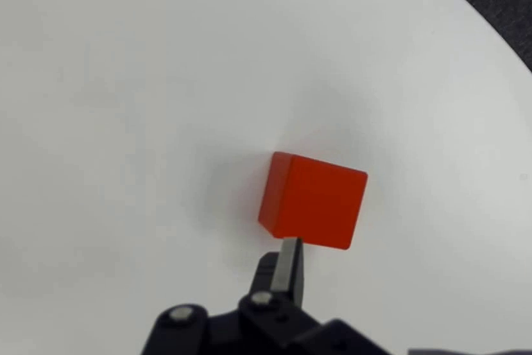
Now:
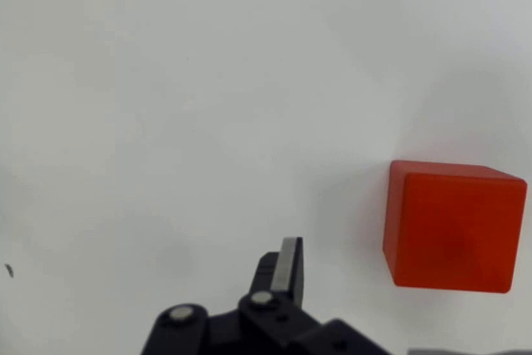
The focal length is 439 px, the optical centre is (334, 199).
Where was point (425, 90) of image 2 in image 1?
[304, 104]
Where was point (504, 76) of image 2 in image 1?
[357, 106]
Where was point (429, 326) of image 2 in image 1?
hidden
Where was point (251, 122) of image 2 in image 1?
[164, 102]
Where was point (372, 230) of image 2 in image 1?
[251, 204]
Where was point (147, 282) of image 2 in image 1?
[34, 231]
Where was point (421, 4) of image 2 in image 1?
[308, 43]
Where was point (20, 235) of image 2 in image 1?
out of view
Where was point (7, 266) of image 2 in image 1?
out of view
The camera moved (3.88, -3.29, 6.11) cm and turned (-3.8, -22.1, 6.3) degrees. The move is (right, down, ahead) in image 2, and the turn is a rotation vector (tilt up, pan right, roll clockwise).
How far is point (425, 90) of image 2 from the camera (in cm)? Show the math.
In image 1: (304, 104)
Lens distortion: small
Corrected for the turn = (304, 104) rotated by (3.8, 22.1, -6.3) degrees = (466, 62)
Shift in x = 466 - 425 = 41 px
Pixels from centre = 466 - 334 = 132 px
Depth = (focal length × move right - pixels from centre × move ahead) / shift = (439 × 3.88 - 132 × 6.11) / 41 = (1703.32 - 806.52) / 41 = 896.8 / 41 = 21.9 cm
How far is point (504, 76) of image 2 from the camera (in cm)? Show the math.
In image 1: (357, 106)
Lens distortion: small
Corrected for the turn = (357, 106) rotated by (3.8, 22.1, -6.3) degrees = (527, 52)
Shift in y = 52 - 76 = -24 px
Pixels from centre = 52 - 199 = -147 px
Depth = (focal length × move down - pixels from centre × move ahead) / shift = (439 × (-3.29) - (-147) × 6.11) / (-24) = (-1444.31 - (-898.17)) / (-24) = -546.14 / (-24) = 22.8 cm
